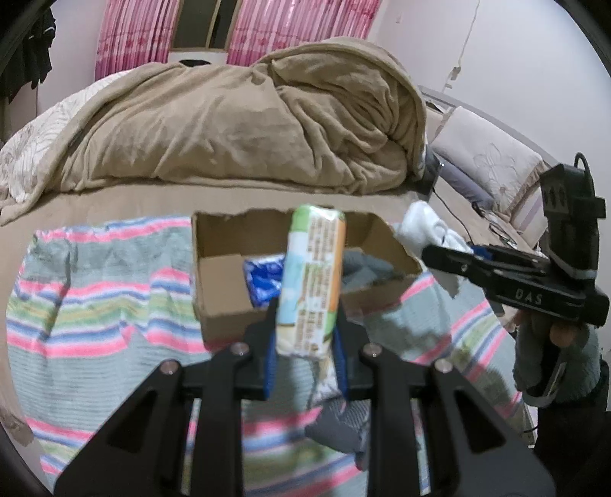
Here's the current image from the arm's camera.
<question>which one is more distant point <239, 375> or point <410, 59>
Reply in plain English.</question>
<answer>It's point <410, 59>.</answer>
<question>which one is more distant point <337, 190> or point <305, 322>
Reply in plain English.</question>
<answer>It's point <337, 190>.</answer>
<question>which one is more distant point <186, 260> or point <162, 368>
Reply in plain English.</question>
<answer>It's point <186, 260>.</answer>
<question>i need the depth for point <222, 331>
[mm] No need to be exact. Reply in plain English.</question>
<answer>184 millimetres.</answer>
